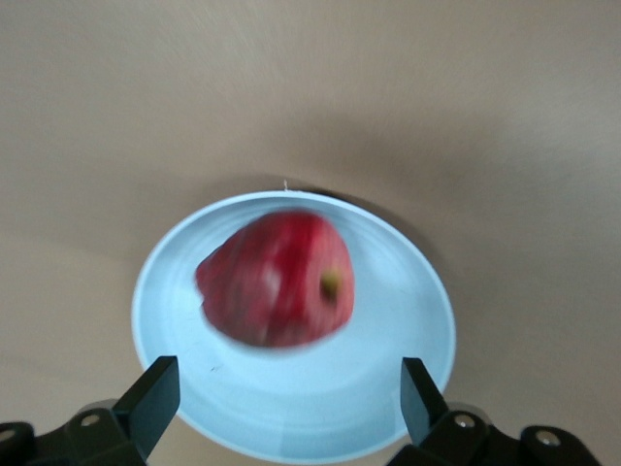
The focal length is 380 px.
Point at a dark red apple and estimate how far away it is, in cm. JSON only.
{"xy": [277, 282], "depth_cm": 15.7}
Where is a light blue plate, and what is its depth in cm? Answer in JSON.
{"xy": [290, 416], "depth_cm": 27.3}
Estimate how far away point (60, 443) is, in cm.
10.0
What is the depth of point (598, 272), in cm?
22.7
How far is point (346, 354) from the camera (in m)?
0.255
